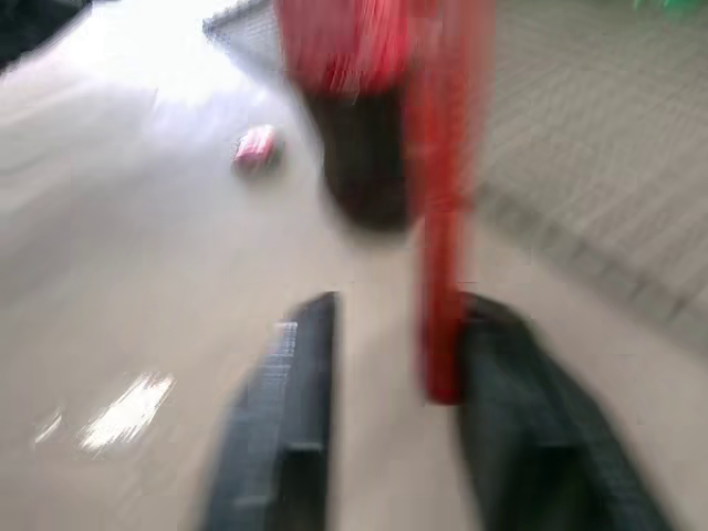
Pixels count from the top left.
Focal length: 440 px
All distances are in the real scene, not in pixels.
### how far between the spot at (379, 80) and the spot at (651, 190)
13 cm.

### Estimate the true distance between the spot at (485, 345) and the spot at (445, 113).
4 cm.

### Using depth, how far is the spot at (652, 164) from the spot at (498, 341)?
18 cm.

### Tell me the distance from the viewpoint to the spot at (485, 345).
7 cm.

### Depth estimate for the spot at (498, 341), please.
7 cm.

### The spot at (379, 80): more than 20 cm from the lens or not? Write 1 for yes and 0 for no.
0

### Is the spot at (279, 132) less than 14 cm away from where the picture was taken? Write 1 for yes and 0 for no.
0

